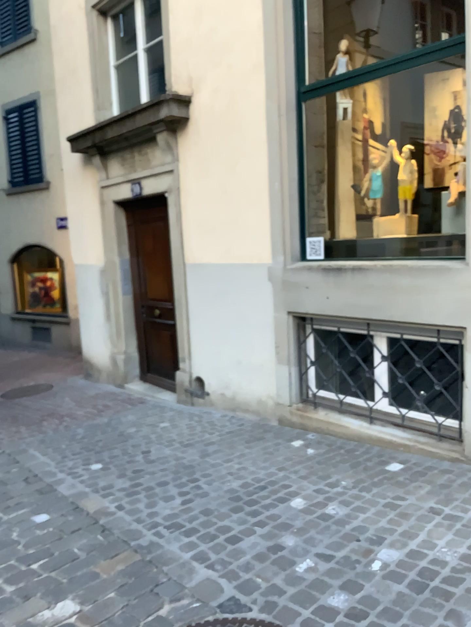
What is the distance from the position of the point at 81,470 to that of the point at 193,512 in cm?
122

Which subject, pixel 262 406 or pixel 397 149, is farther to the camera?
pixel 262 406

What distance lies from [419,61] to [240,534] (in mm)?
3160

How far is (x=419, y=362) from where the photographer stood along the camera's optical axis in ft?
12.1

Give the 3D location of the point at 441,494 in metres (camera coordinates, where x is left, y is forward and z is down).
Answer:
(-1.15, 2.94, 1.05)

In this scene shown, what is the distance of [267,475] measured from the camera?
3488mm

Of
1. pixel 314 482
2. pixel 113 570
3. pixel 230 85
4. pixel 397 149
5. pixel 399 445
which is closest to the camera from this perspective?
pixel 113 570

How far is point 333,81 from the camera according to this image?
13.1ft

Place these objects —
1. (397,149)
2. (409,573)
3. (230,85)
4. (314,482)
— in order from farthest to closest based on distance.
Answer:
(230,85) → (397,149) → (314,482) → (409,573)

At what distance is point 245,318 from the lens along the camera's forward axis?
4.87 meters

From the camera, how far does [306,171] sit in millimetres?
4777

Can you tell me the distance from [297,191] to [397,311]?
1.35 meters

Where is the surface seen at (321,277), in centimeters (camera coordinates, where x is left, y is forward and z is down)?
(-68, 412, -23)

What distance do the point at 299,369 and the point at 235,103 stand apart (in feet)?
7.87

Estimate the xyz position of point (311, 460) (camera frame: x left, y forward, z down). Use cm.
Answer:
(-53, 366, 107)

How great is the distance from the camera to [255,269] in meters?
4.70

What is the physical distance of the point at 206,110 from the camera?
16.3 ft

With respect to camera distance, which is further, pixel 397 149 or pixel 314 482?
pixel 397 149

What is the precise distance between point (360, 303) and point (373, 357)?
1.44 feet

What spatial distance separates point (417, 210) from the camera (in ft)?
12.9

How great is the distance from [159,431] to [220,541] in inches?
82.0

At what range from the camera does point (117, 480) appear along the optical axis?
3650mm

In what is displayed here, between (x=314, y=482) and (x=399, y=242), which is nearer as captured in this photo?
(x=314, y=482)
